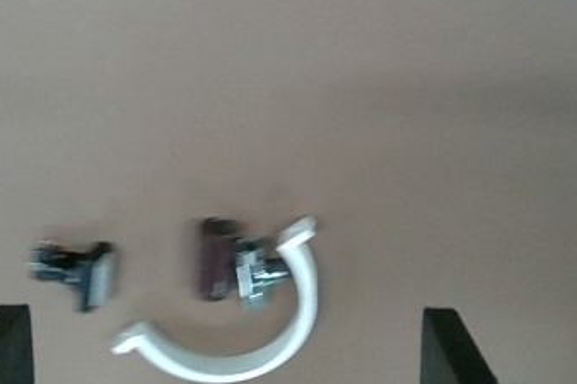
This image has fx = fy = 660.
sideways and up-down gripper shift to the white curved clip = left 1.4in and down 8.2in
jaw tips to the white curved clip forward along the tool axis = 15.1in
